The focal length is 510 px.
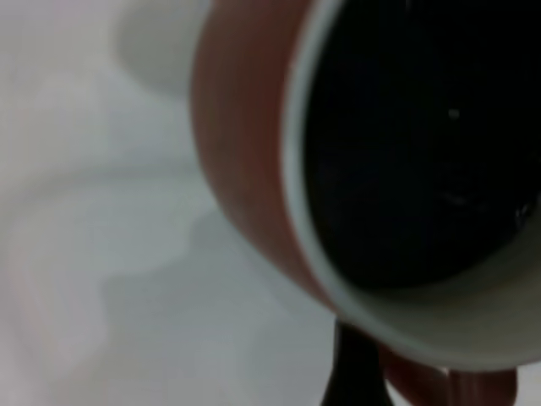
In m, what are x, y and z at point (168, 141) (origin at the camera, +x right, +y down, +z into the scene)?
(-0.031, -0.021, 0.165)

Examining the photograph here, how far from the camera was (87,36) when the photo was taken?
0.496 ft

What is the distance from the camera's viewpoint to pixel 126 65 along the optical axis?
6.13 inches

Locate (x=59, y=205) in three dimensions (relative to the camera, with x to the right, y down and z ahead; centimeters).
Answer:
(-6.4, -0.1, 16.2)

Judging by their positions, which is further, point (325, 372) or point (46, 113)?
point (325, 372)

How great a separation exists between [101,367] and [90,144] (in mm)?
78

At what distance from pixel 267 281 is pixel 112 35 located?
9.6 cm

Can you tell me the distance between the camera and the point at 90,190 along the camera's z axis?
0.163 meters

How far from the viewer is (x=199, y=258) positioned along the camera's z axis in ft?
0.584

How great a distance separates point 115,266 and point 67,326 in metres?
0.026

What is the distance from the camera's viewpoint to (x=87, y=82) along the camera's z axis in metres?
0.154

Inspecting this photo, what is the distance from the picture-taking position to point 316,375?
20.4 cm

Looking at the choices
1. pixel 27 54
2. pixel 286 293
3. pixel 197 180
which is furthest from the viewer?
pixel 286 293

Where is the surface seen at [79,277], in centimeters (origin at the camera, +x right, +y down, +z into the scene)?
(-6.1, 2.3, 16.9)

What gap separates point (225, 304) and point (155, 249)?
3.3cm

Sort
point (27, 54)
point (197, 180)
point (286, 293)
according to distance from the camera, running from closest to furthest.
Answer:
1. point (27, 54)
2. point (197, 180)
3. point (286, 293)

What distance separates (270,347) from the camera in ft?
0.640

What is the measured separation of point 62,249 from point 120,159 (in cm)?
3.5

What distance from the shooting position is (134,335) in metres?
0.180

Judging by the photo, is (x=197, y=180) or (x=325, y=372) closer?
(x=197, y=180)

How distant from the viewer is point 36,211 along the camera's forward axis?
161 millimetres
